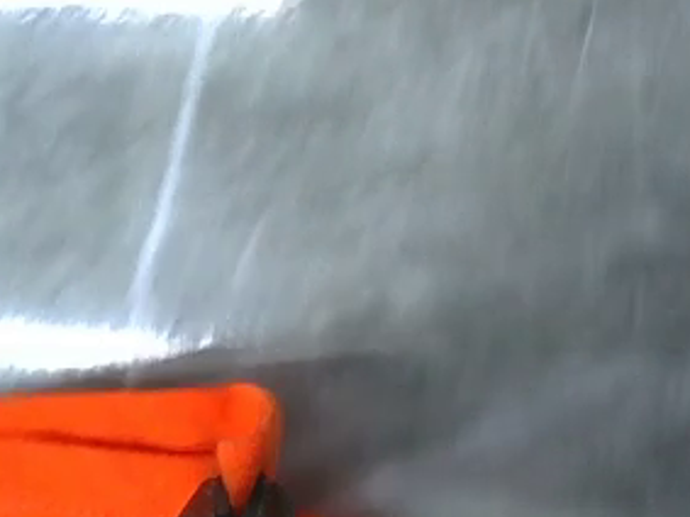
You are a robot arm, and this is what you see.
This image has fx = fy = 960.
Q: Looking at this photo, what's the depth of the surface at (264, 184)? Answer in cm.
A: 15.0 cm
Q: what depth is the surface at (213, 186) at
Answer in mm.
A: 152 mm
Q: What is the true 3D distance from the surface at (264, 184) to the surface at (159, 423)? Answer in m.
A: 0.046 m
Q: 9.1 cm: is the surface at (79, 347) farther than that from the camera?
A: Yep
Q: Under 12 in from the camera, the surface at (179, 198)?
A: Yep
